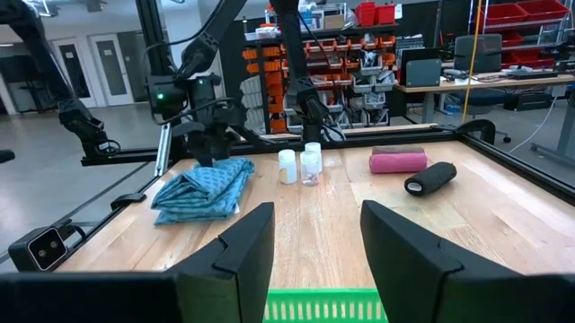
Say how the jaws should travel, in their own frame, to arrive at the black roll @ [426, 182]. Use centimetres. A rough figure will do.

Right by 21cm; down by 14cm; forward by 33cm.

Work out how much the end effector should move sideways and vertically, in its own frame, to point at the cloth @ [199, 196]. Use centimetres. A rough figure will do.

Left by 16cm; down by 16cm.

